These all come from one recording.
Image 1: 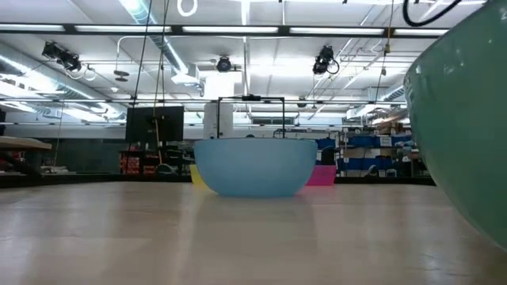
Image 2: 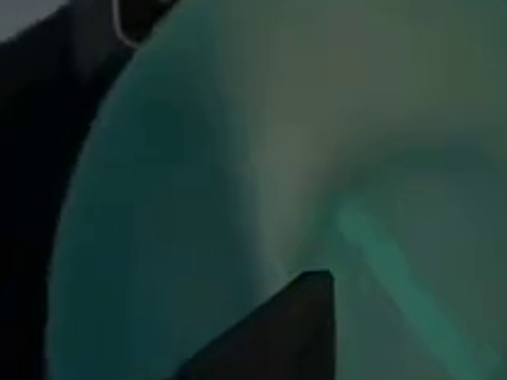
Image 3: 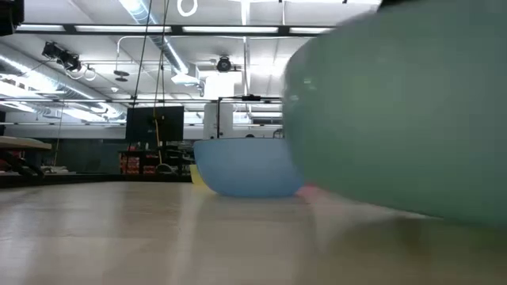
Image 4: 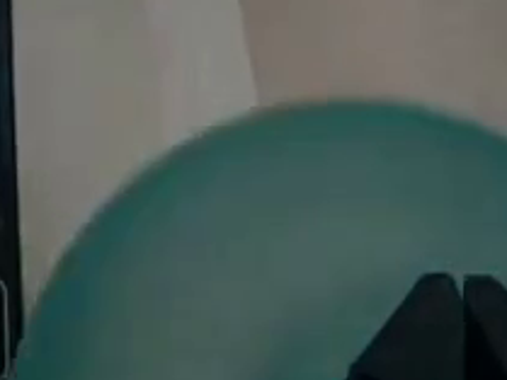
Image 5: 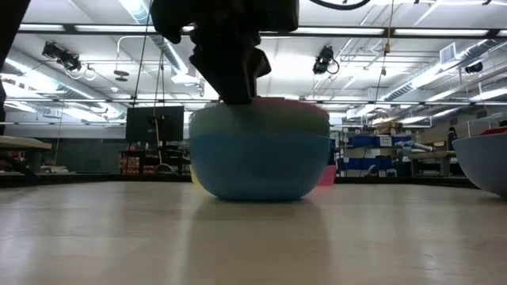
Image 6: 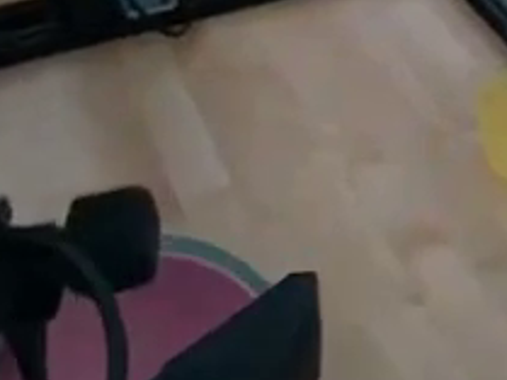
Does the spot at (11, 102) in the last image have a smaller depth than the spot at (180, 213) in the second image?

no

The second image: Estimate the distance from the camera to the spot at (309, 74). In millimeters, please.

244 millimeters

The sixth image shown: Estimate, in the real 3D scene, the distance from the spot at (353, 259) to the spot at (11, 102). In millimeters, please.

356 millimeters

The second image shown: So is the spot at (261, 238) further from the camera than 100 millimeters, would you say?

yes

